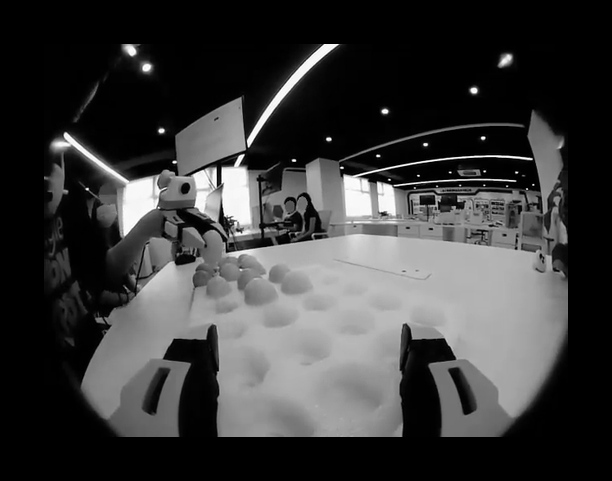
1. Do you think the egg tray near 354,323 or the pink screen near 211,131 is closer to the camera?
the egg tray
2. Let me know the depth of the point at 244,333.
approximately 136 mm
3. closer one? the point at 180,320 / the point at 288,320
the point at 288,320
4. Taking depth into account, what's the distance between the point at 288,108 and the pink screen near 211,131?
approximately 2366 mm
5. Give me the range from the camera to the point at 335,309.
approximately 175 mm
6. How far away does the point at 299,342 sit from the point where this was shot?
approximately 125 mm
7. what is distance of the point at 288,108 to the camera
approximately 2296 mm
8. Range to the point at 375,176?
approximately 5840 mm
